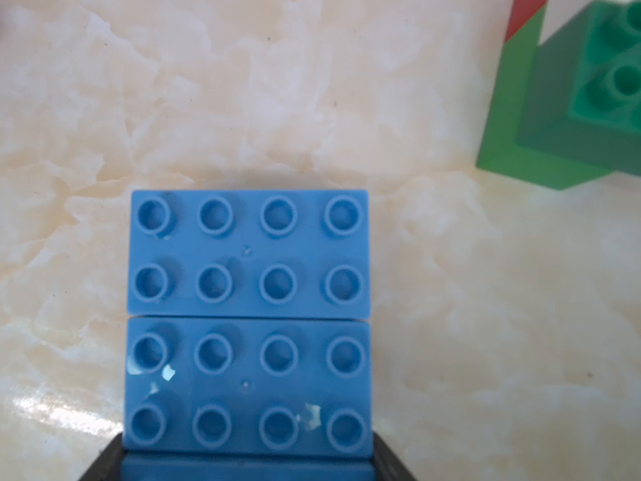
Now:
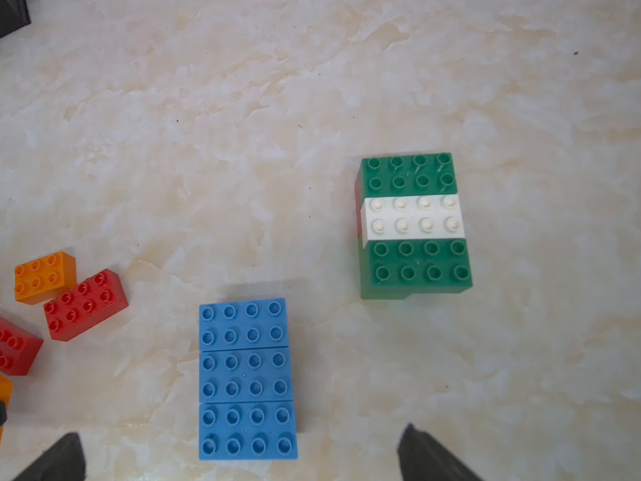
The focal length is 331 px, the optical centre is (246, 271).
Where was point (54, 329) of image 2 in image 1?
out of view
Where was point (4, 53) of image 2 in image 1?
out of view
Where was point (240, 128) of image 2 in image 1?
out of view
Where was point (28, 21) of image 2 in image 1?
out of view
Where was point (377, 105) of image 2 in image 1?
out of view
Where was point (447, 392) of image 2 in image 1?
[587, 387]
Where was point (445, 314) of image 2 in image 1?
[631, 241]
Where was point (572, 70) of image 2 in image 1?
out of view
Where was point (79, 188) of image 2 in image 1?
out of view
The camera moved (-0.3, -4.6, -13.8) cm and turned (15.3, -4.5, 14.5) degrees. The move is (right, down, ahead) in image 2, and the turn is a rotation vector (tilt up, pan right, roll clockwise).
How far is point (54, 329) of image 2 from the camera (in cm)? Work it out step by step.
In image 1: out of view, so can't triangulate
Depth by eye ~ 28.2 cm
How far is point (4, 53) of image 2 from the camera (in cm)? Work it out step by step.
In image 1: out of view, so can't triangulate
Depth by eye ~ 43.6 cm
